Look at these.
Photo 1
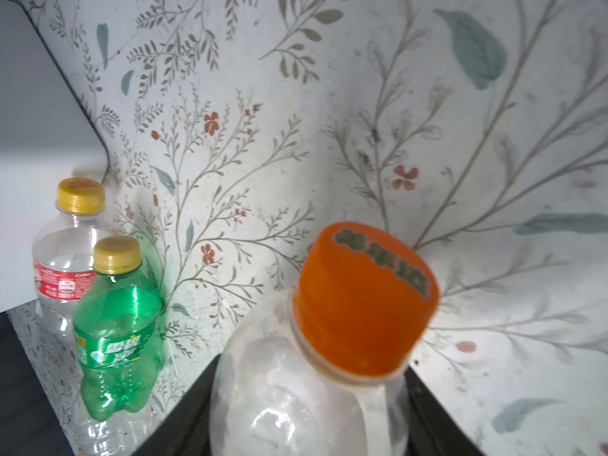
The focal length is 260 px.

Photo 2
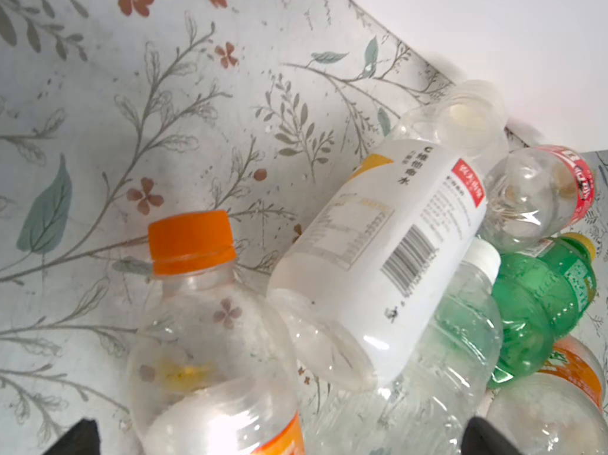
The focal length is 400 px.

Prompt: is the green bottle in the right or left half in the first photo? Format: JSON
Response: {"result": "left"}

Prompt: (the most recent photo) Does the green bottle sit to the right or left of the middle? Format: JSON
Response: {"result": "right"}

